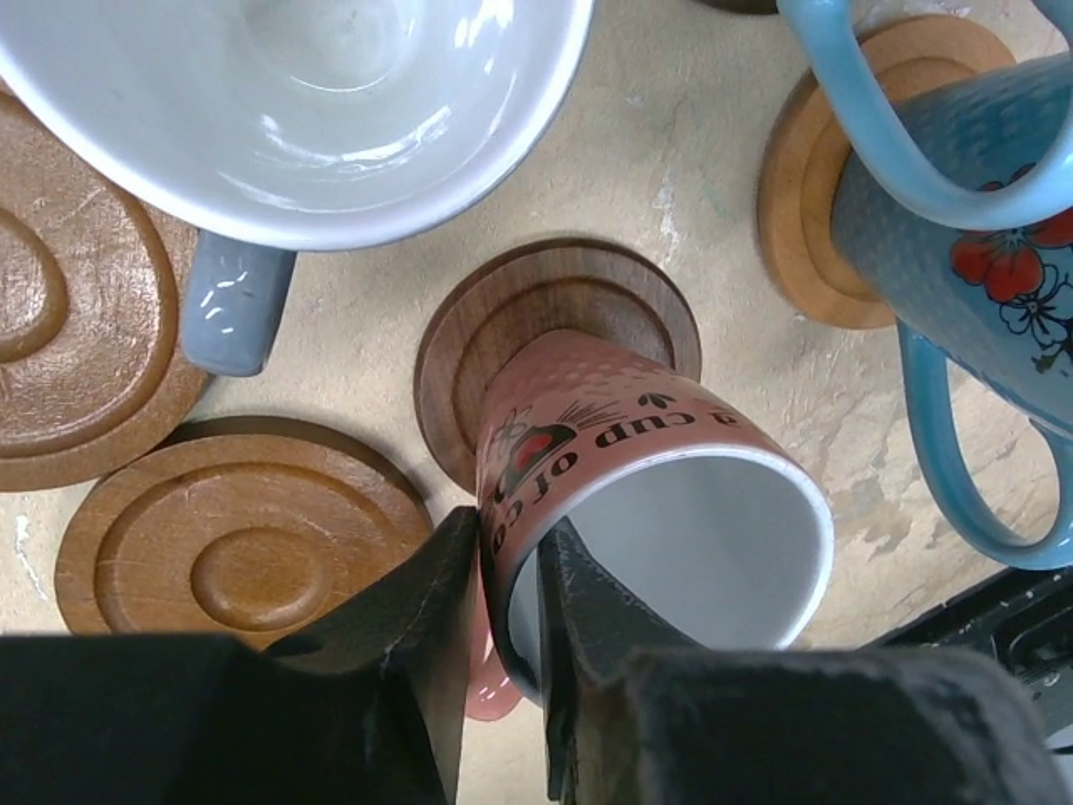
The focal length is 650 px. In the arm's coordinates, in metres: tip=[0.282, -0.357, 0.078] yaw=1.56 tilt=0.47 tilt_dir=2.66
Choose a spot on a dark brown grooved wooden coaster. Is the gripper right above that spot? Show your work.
Dark brown grooved wooden coaster: pixel (597, 289)
Spot straight below the gripper: (508, 517)
Error right in the picture ≈ 0.037 m
Error up in the picture ≈ 0.038 m
Picture right, in the arm's axes = (cos(yaw), sin(yaw)) = (cos(1.56), sin(1.56)) = (0.011, 1.000)
Picture up, in the arm's axes = (-sin(yaw), cos(yaw)) = (-1.000, 0.011)
Move = error right · picture right + error up · picture up = 0.037 · (0.011, 1.000) + 0.038 · (-1.000, 0.011) = (-0.038, 0.037) m
Target = tip + move = (0.282, -0.357) + (-0.038, 0.037) = (0.244, -0.320) m
Length of the move = √((-0.038)² + 0.037²) = 0.053 m
Lined up (within 0.02 m)? 0.053 ≥ 0.02, so no
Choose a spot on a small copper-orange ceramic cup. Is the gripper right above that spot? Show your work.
Small copper-orange ceramic cup: pixel (694, 510)
Spot straight below the gripper: (508, 517)
Error right in the picture ≈ 0.048 m
Error up in the picture ≈ -0.007 m
Picture right, in the arm's axes = (cos(yaw), sin(yaw)) = (cos(1.56), sin(1.56)) = (0.011, 1.000)
Picture up, in the arm's axes = (-sin(yaw), cos(yaw)) = (-1.000, 0.011)
Move = error right · picture right + error up · picture up = 0.048 · (0.011, 1.000) + (-0.007) · (-1.000, 0.011) = (0.008, 0.048) m
Target = tip + move = (0.282, -0.357) + (0.008, 0.048) = (0.290, -0.309) m
Length of the move = √(0.008² + 0.048²) = 0.049 m
Lined up (within 0.02 m)? 0.049 ≥ 0.02, so no
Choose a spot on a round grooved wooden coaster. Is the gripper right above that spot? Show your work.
Round grooved wooden coaster: pixel (922, 54)
Spot straight below the gripper: (508, 517)
Error right in the picture ≈ 0.129 m
Error up in the picture ≈ 0.100 m
Picture right, in the arm's axes = (cos(yaw), sin(yaw)) = (cos(1.56), sin(1.56)) = (0.011, 1.000)
Picture up, in the arm's axes = (-sin(yaw), cos(yaw)) = (-1.000, 0.011)
Move = error right · picture right + error up · picture up = 0.129 · (0.011, 1.000) + 0.100 · (-1.000, 0.011) = (-0.099, 0.130) m
Target = tip + move = (0.282, -0.357) + (-0.099, 0.130) = (0.183, -0.227) m
Length of the move = √((-0.099)² + 0.130²) = 0.163 m
Lined up (within 0.02 m)? 0.163 ≥ 0.02, so no
